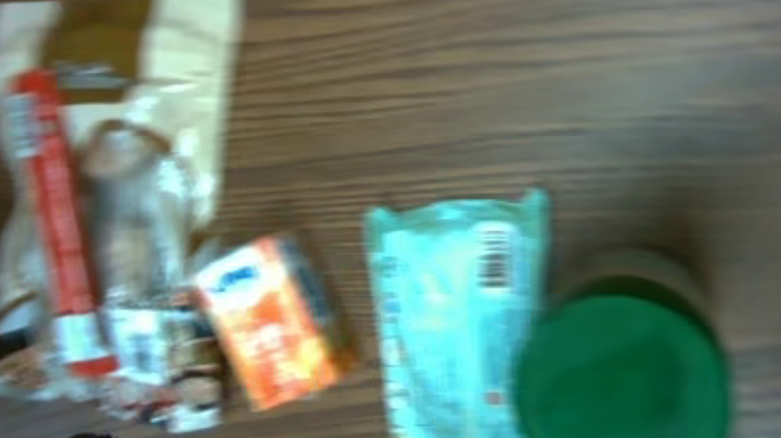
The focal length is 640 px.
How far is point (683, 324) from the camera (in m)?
0.182
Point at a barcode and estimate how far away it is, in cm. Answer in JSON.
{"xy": [22, 119], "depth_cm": 32.7}
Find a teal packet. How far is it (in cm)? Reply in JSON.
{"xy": [456, 249], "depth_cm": 27.0}
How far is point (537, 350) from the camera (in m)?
0.195
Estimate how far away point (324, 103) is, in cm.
30.3
